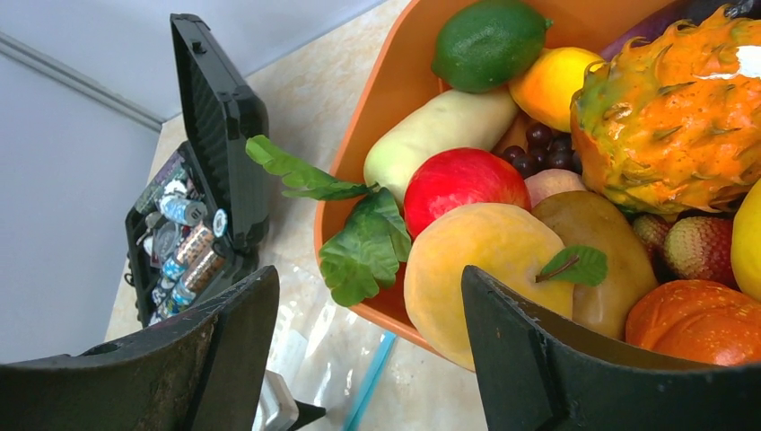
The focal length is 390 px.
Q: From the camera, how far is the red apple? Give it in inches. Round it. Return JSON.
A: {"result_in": 9}
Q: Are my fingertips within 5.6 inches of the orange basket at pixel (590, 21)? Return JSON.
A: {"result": false}
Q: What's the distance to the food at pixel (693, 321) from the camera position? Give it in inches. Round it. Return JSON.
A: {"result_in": 6}
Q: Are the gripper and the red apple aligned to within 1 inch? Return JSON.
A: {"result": false}
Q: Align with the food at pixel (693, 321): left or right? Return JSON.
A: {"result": "right"}
